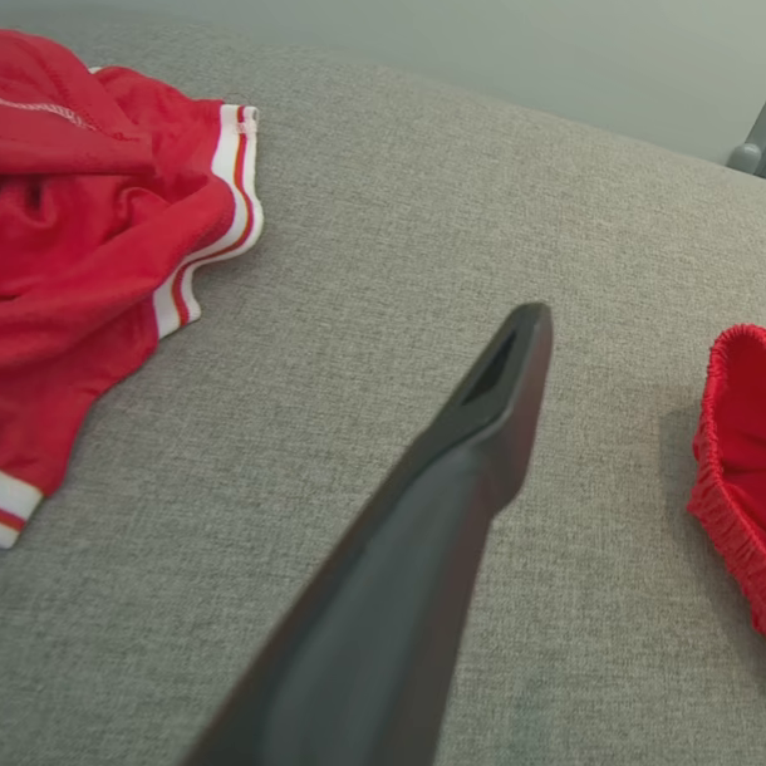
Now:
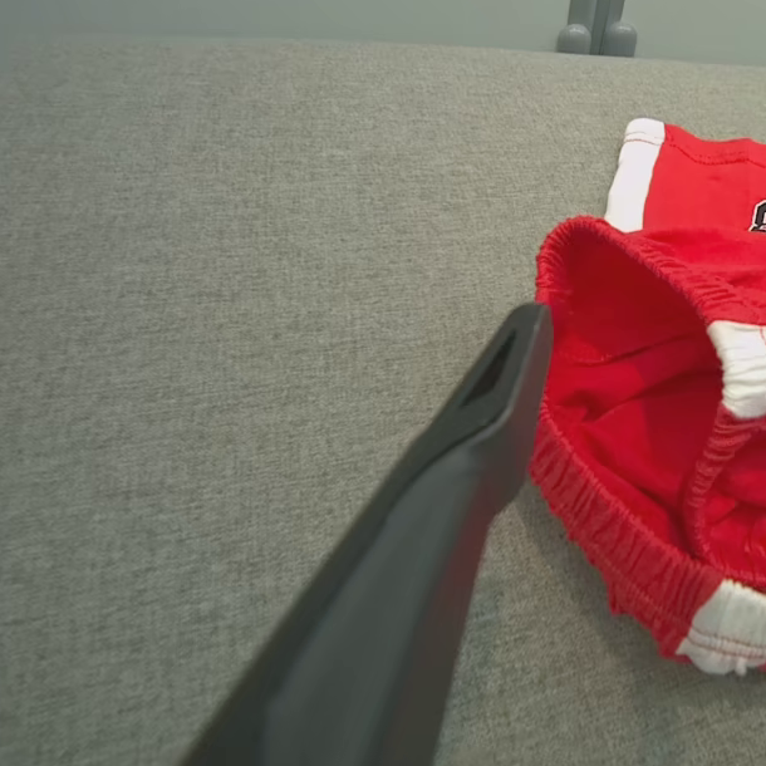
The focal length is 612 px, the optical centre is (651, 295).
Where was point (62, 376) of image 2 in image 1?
[419, 334]
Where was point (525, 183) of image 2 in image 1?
[731, 282]
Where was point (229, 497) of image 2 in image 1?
hidden
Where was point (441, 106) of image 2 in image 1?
[673, 203]
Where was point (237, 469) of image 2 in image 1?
hidden
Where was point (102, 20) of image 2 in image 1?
[388, 48]
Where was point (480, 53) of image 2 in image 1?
[700, 164]
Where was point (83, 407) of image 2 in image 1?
[432, 360]
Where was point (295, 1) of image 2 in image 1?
[537, 72]
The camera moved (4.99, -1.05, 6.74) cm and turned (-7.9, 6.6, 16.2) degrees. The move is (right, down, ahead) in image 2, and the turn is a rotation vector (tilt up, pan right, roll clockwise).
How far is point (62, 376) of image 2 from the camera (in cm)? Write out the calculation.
Same point in image 1: (419, 334)
Lens distortion: too large to triangulate
Estimated depth ~ 16.5 cm
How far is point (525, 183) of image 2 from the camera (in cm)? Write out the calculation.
Same point in image 1: (731, 282)
Lens distortion: small
Corrected for the turn = (731, 282) rotated by (7.9, -6.6, -16.2) degrees = (643, 186)
Parallax in x = 643 - 525 = 118 px
Pixels from centre = 643 - 651 = -8 px
Depth = (focal length * move right - pixels from centre * move ahead) / parallax = (612 * 4.99 - (-8) * 6.74) / 118 = (3053.88 - (-53.92)) / 118 = 3107.8 / 118 = 26.3 cm
